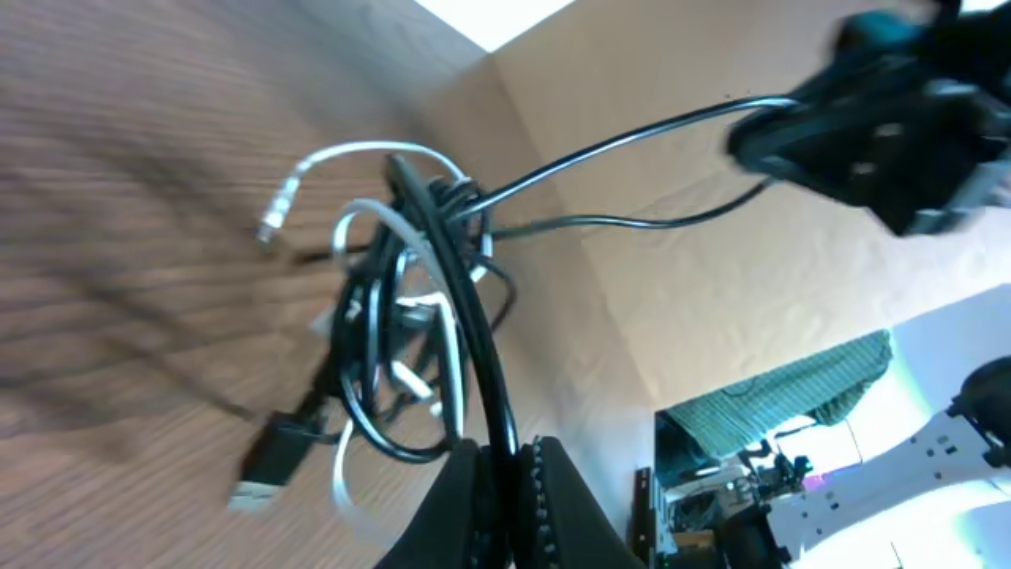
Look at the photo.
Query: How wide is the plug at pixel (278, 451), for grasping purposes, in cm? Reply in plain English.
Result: It's about 2.2 centimeters across.
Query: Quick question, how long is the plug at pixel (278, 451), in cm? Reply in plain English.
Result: close to 4.7 centimeters
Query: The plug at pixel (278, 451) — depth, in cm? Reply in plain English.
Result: Depth: 22.3 centimeters.
